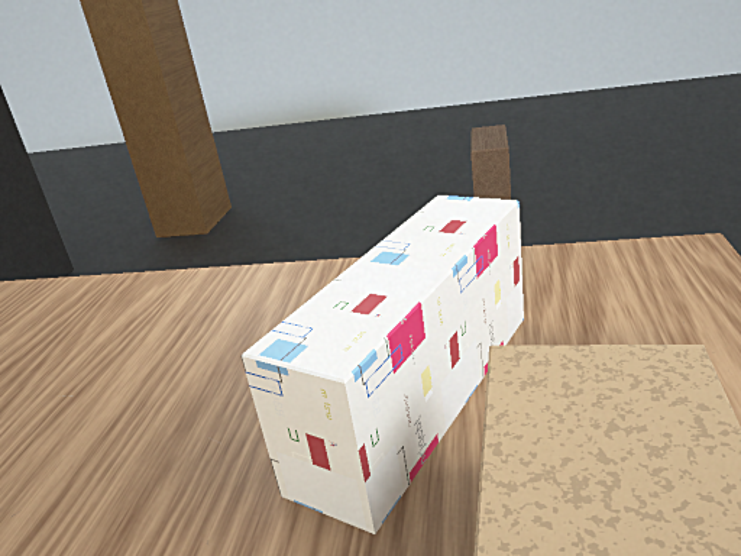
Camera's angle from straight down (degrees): 63
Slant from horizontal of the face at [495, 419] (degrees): 0
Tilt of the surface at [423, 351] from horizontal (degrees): 90
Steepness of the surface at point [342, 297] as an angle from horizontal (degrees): 0
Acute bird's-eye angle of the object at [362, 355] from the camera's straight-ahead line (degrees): 36
